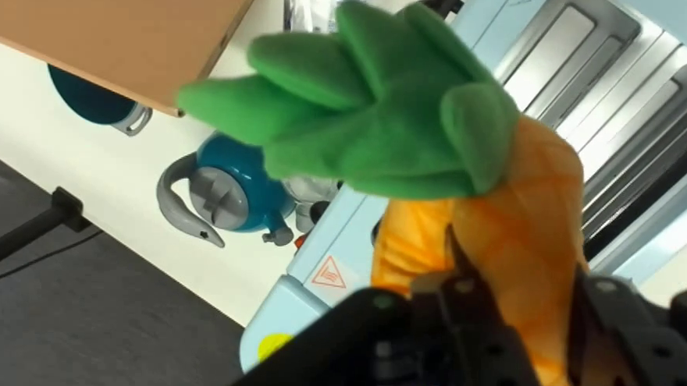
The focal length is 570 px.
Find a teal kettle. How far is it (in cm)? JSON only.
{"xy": [243, 203], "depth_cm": 58.3}
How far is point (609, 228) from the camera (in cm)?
35.9
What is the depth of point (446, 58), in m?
0.159
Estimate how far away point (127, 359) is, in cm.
114.5
